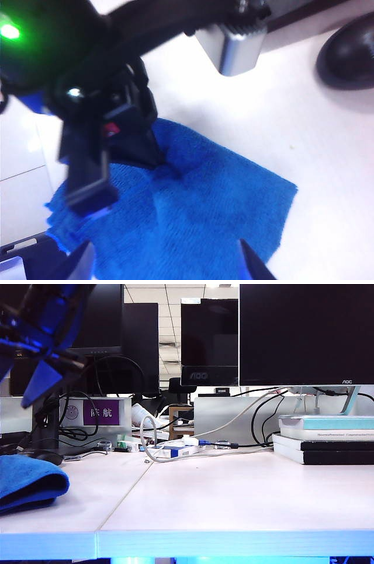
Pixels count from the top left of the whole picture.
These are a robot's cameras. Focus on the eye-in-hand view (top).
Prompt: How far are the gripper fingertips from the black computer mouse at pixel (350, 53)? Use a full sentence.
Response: The gap between the jaw tips and the black computer mouse at pixel (350, 53) is about 0.205m.

